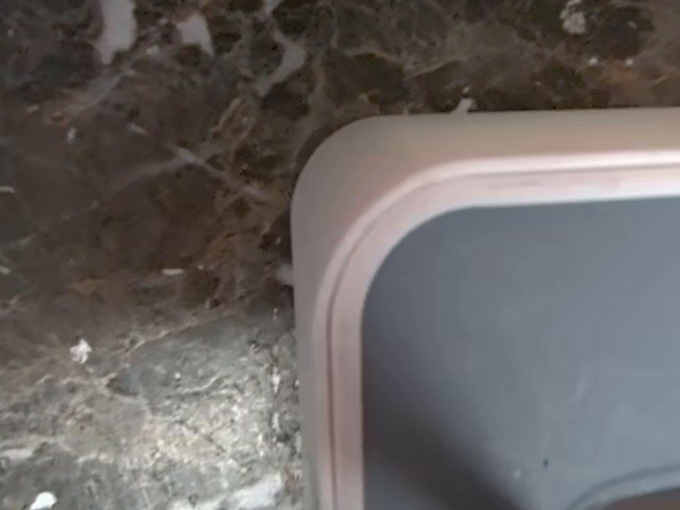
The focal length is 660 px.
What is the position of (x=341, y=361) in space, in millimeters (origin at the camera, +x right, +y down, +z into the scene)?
(1, 11, 79)

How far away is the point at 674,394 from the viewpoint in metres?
0.09

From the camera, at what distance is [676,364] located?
8.5 centimetres

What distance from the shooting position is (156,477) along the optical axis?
14.8 centimetres

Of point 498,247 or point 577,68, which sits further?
point 577,68

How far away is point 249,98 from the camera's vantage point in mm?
129

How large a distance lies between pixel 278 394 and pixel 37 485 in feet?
0.16

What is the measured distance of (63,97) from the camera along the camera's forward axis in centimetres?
12.6

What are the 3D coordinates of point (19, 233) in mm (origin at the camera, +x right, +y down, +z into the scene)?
(-58, -4, 131)

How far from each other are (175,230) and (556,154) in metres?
0.08

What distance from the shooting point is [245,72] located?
0.13m

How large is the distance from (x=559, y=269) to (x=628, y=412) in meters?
0.02

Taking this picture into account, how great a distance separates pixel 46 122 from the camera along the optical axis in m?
0.13

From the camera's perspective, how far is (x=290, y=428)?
148mm

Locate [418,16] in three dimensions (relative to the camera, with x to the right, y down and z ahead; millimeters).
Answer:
(16, -44, 128)

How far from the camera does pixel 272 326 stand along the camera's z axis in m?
0.14

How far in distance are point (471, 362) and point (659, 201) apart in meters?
0.03

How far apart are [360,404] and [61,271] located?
7.7 cm

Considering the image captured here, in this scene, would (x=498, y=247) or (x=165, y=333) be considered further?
(x=165, y=333)

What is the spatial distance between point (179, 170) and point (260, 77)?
0.02 metres
